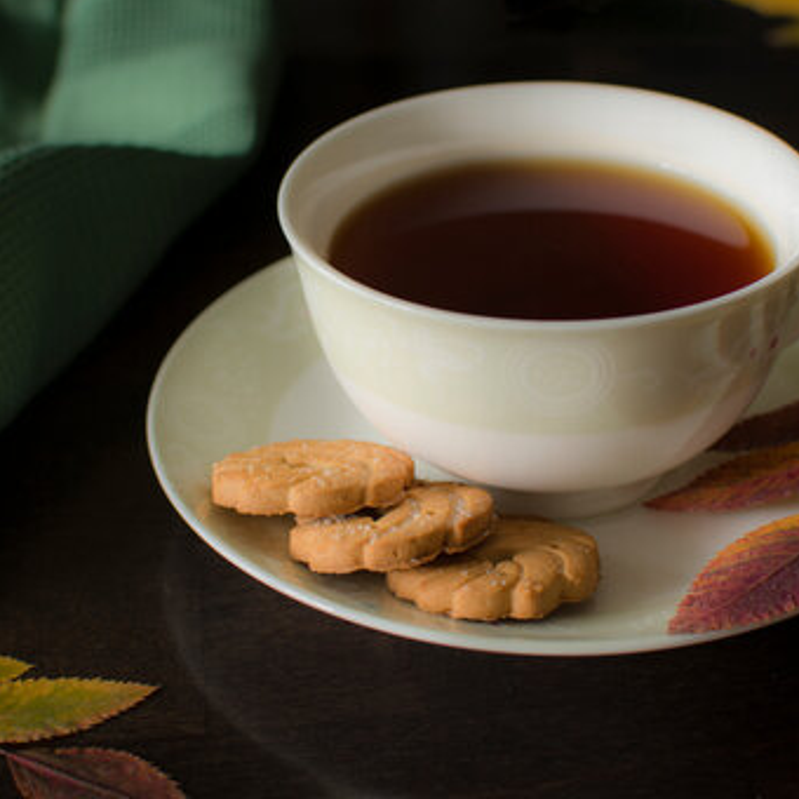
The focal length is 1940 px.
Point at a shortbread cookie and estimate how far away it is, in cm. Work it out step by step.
Position in the image: (506, 574)
Opposite edges: (398, 595), (598, 555)
Size in pixels = sqrt((598 - 398)^2 + (595 - 555)^2) = 204 px
Real size ≈ 3.5 cm
Distance from the camera = focal length * real size / size in pixels = 1940 * 3.5 / 204 = 33.3 cm
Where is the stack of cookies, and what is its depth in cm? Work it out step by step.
Position in the image: (410, 529)
Opposite edges: (217, 464), (593, 591)
Size in pixels = sqrt((593 - 217)^2 + (591 - 464)^2) = 397 px
Real size ≈ 6.9 cm
Distance from the camera = focal length * real size / size in pixels = 1940 * 6.9 / 397 = 33.7 cm
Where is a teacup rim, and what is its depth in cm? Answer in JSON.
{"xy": [551, 325], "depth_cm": 32.8}
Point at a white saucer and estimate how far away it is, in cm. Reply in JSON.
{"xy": [640, 548], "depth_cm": 35.5}
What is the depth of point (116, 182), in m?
0.450
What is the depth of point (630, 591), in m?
0.343
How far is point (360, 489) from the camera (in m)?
0.342
